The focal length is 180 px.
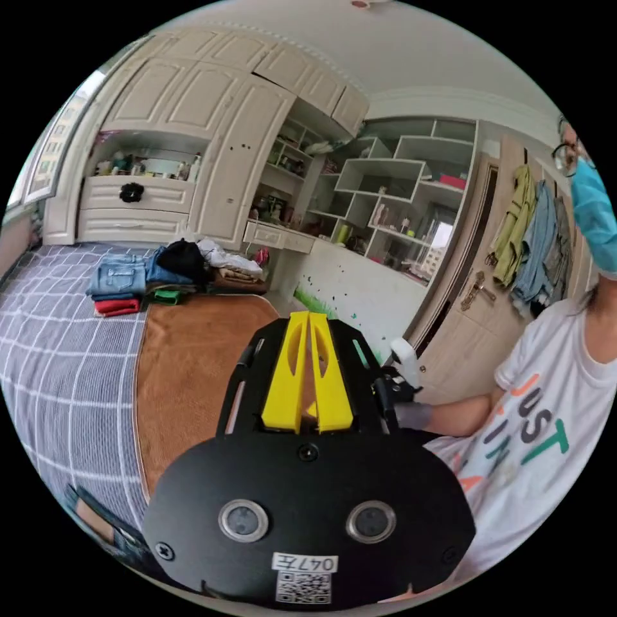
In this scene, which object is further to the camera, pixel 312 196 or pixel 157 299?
pixel 312 196

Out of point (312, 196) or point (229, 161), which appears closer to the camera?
point (229, 161)

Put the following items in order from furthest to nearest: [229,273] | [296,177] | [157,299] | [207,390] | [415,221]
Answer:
1. [296,177]
2. [415,221]
3. [229,273]
4. [157,299]
5. [207,390]

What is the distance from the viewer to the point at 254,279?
1579 millimetres

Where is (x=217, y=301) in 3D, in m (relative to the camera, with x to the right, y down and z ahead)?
(-0.725, -0.088, 1.309)

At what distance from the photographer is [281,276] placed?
12.505ft

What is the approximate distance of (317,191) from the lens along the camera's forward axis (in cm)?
327.1

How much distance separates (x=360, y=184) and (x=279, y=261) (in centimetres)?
230.6

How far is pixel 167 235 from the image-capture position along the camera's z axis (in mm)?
1680

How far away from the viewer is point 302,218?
3350 mm

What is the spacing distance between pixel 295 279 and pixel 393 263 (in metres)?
1.877

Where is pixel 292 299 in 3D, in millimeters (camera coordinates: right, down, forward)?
(-365, -265, 3599)

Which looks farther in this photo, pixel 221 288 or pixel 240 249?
pixel 240 249

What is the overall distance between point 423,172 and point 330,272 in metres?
2.067

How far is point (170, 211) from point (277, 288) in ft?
8.583

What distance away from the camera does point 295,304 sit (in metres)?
3.512

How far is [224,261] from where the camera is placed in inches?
56.40

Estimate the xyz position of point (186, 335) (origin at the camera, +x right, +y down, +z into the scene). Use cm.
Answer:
(-70.5, 12.6, 89.0)

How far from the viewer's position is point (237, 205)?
2022 millimetres

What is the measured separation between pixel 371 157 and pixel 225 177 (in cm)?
225.2

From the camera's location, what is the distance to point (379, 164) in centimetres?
219.1

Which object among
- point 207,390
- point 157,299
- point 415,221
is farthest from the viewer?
point 415,221

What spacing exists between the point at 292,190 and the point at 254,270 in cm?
270.4
